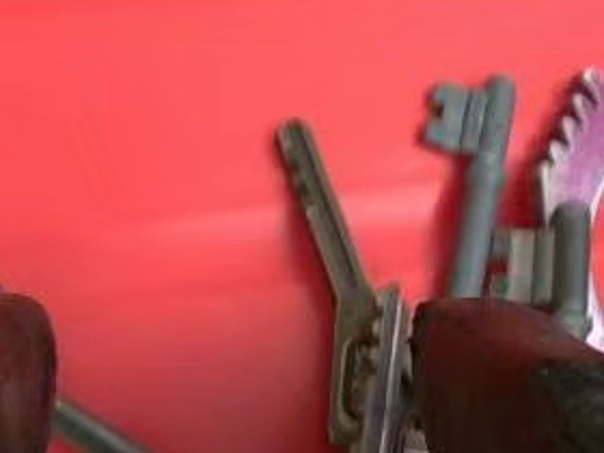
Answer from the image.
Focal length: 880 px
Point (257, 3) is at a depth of 14 cm.
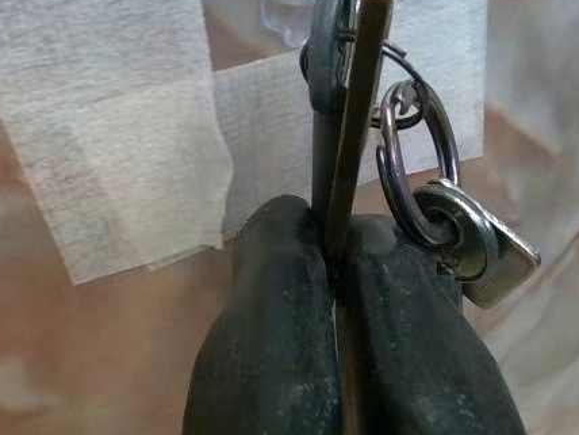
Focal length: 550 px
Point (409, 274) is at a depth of 7 cm.
